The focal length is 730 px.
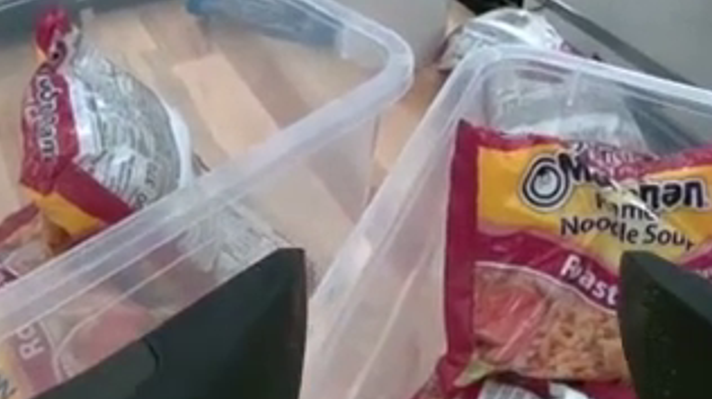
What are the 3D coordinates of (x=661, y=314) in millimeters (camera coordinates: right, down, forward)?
(38, 14, 89)

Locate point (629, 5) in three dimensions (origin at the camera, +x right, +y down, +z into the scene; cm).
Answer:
(99.0, -69.9, 253.8)

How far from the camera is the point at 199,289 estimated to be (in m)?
0.34

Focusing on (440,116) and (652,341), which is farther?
(440,116)

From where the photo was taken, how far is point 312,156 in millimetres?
297

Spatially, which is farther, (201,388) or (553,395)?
(553,395)

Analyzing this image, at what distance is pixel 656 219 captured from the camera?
0.30 metres

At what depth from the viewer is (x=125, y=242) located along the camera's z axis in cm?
24.5

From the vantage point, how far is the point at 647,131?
1.070 feet

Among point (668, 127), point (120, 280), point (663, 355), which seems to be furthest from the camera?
point (668, 127)

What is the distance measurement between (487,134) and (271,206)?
101mm

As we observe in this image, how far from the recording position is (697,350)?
81 millimetres

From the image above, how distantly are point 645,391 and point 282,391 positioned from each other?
47 millimetres

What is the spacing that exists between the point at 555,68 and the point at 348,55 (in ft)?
0.34

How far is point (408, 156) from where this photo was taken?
298 millimetres

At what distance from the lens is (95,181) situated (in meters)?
0.32

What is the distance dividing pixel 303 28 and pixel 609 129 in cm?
16.5

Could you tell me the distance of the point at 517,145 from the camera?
0.934 feet

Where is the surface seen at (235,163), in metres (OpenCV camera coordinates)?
(-0.045, -0.014, 0.276)

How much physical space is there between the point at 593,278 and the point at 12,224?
11.76 inches

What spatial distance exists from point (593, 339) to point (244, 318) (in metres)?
0.24

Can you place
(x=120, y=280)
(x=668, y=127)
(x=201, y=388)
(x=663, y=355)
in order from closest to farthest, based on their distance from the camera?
1. (x=201, y=388)
2. (x=663, y=355)
3. (x=120, y=280)
4. (x=668, y=127)

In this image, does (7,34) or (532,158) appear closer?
(532,158)
